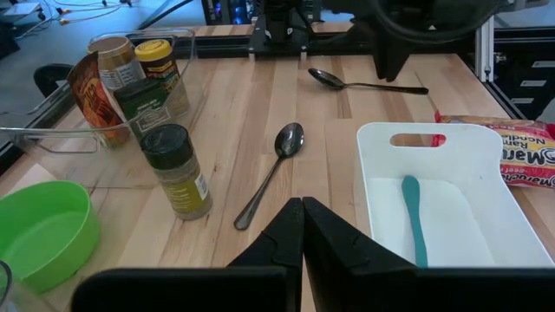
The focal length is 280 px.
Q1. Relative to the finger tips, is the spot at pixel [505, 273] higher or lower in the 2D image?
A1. lower

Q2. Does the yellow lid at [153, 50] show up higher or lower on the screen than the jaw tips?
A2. higher

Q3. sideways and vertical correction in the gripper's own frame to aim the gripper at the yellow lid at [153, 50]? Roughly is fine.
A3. 19 centimeters to the left, 6 centimeters up

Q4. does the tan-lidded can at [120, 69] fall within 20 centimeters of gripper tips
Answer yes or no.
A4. no

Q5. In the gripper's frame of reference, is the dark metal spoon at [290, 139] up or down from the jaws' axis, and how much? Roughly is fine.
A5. 5 centimeters down

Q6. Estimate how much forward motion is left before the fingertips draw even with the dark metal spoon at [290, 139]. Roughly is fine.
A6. 27 centimeters

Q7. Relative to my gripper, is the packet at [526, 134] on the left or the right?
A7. right

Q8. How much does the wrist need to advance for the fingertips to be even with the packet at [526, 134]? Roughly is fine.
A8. 21 centimeters

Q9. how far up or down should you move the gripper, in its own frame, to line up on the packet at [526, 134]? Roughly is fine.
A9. 3 centimeters down

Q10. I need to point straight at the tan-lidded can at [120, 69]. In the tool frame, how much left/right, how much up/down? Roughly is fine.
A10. 24 centimeters to the left, 4 centimeters up

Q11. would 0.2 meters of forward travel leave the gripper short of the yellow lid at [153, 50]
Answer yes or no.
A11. yes

